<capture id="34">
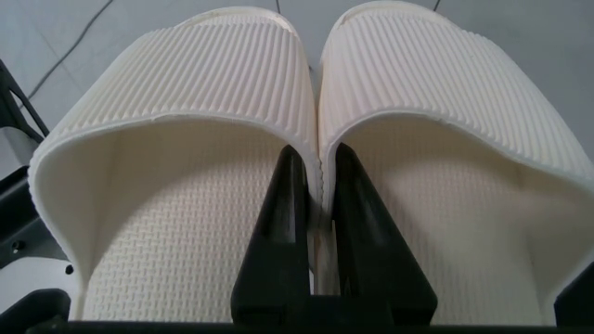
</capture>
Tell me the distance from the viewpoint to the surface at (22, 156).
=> 300 millimetres.
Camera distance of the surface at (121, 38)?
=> 751 millimetres.
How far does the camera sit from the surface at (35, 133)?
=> 328 millimetres.
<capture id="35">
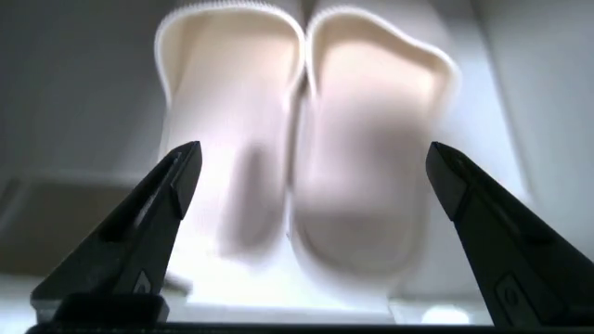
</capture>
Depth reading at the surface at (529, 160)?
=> 178 millimetres.
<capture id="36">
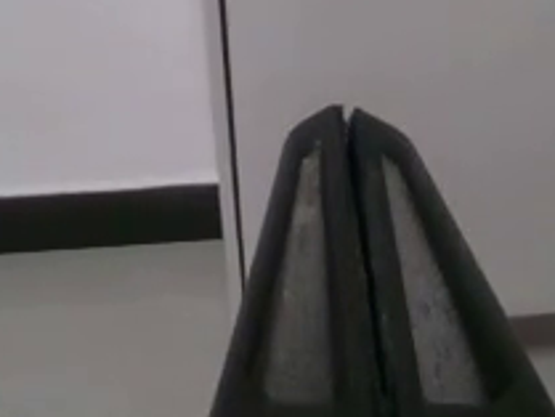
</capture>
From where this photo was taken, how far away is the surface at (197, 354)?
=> 697 millimetres.
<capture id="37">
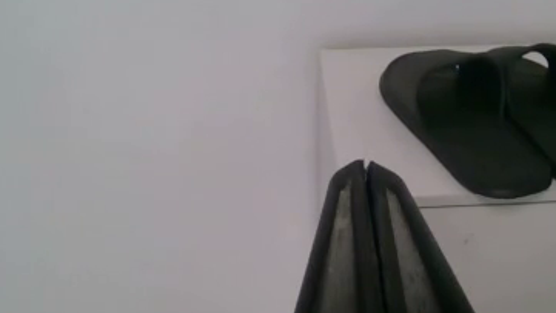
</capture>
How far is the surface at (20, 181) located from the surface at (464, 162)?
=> 485 millimetres.
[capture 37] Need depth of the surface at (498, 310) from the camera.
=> 350 millimetres.
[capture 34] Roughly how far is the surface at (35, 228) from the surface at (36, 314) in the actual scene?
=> 81 millimetres.
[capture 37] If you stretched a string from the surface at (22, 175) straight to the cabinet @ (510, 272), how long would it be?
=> 507 millimetres.
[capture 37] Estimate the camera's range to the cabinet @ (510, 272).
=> 327 millimetres.
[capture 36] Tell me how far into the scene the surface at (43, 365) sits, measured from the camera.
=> 691 millimetres.
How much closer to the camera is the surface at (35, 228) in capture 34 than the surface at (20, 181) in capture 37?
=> 281 millimetres.
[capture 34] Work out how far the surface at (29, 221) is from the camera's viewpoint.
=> 300 millimetres.
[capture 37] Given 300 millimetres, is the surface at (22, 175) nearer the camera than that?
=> No.
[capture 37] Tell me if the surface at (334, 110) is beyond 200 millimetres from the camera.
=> Yes.
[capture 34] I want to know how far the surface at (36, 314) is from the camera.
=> 272 millimetres.
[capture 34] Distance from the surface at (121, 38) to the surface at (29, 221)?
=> 609 millimetres.
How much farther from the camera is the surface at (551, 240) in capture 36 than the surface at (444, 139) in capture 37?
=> 222 millimetres.
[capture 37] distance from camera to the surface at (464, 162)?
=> 299 millimetres.
